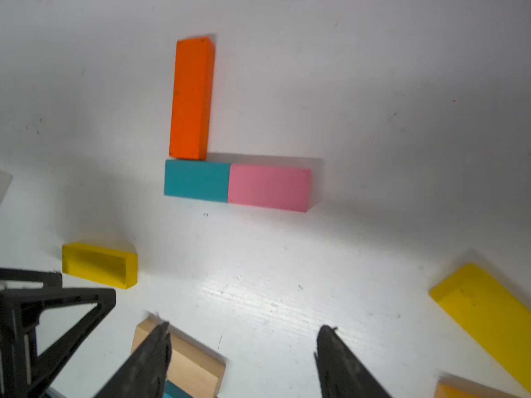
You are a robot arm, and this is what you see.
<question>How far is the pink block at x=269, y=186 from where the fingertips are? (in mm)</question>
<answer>95</answer>
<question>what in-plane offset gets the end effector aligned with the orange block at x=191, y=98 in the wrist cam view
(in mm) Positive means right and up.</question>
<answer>-35, 78</answer>
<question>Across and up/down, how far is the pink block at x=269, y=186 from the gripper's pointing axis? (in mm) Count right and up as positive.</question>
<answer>23, 28</answer>
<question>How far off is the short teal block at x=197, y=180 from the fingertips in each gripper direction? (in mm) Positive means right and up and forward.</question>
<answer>-30, 25, 107</answer>
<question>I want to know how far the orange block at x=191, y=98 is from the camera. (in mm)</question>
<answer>179</answer>
